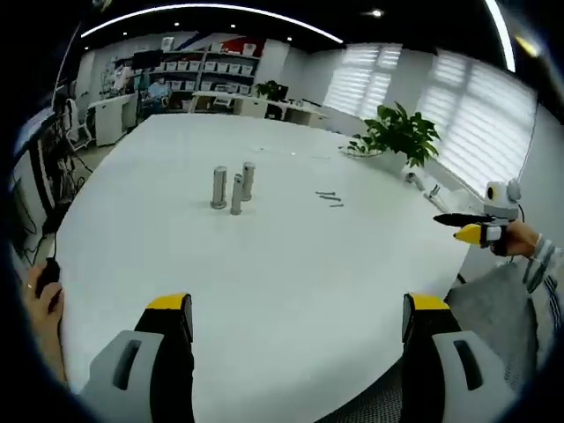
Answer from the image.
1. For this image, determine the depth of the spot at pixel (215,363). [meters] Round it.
0.11
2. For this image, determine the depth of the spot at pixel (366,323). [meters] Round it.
0.19
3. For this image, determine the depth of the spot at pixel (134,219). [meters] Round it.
0.20
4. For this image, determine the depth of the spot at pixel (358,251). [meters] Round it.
0.29
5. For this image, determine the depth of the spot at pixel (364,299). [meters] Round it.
0.22
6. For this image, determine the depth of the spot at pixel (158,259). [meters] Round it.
0.17
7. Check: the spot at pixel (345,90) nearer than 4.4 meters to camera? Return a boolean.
true
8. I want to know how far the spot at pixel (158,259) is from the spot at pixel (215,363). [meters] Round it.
0.14
